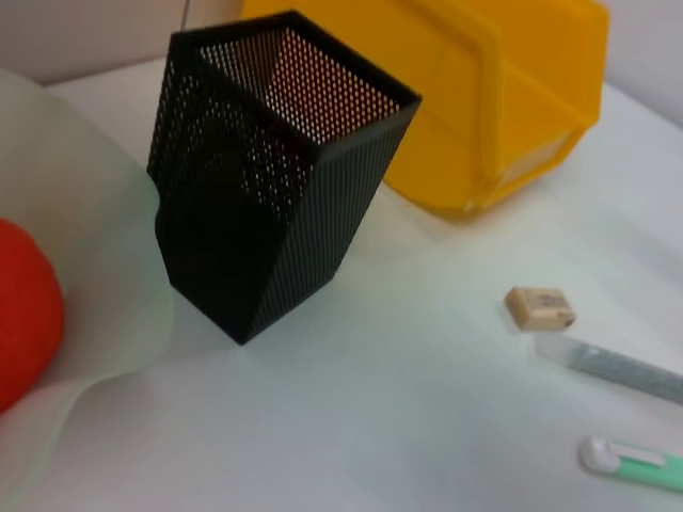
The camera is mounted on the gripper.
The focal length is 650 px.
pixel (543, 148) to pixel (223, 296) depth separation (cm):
12.2
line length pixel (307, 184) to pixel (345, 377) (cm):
10.4
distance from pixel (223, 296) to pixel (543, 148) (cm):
22.7
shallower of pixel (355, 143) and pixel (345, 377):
pixel (355, 143)
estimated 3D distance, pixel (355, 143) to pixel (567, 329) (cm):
19.4
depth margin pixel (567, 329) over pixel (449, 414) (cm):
6.6
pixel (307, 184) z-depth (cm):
22.4
